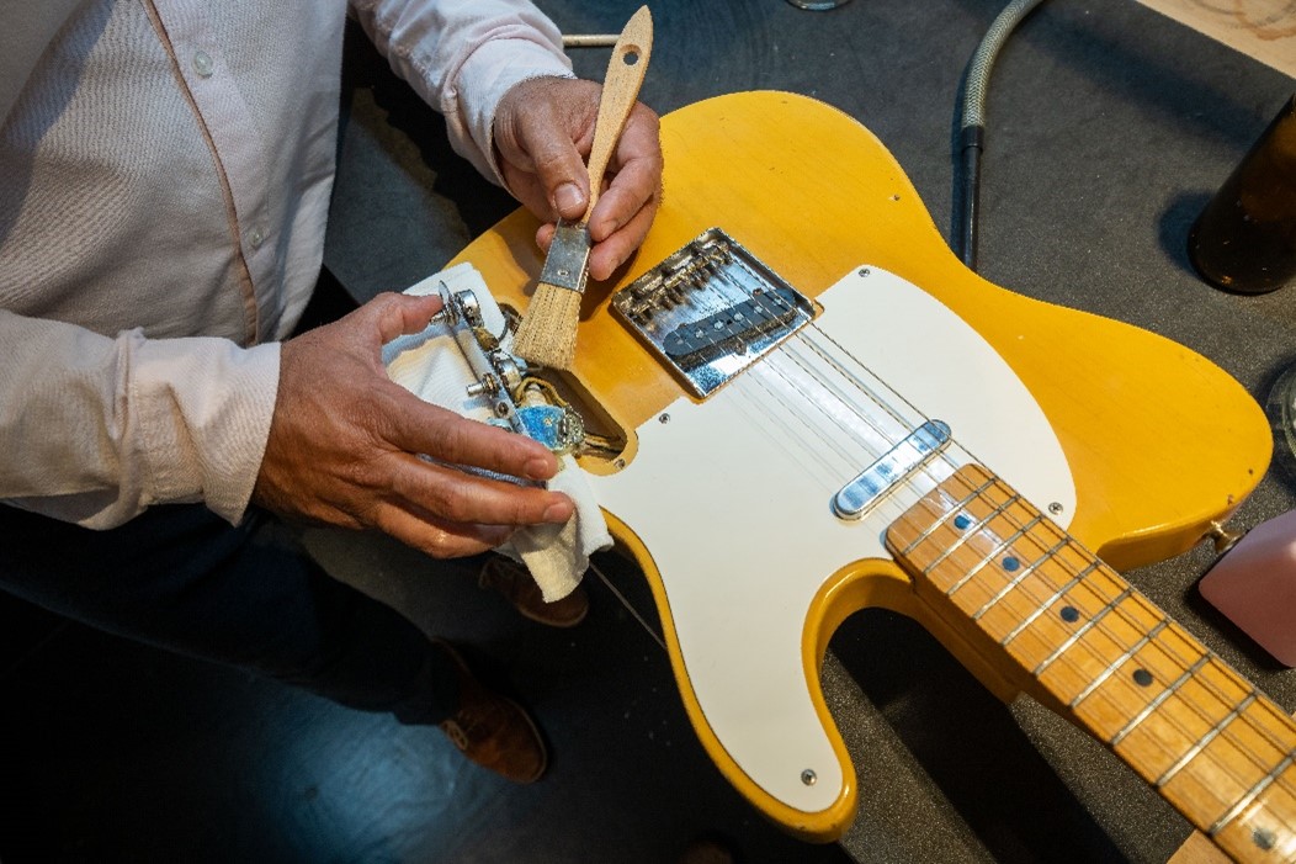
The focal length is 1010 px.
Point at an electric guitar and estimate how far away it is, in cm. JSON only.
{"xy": [903, 468], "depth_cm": 47.7}
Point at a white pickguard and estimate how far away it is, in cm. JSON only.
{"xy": [781, 494], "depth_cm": 48.6}
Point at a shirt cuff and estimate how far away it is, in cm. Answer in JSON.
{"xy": [202, 419], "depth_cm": 46.2}
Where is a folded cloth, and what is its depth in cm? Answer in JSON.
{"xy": [450, 391], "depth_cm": 53.3}
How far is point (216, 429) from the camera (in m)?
0.466
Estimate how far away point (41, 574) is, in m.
0.505
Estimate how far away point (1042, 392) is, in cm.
49.4
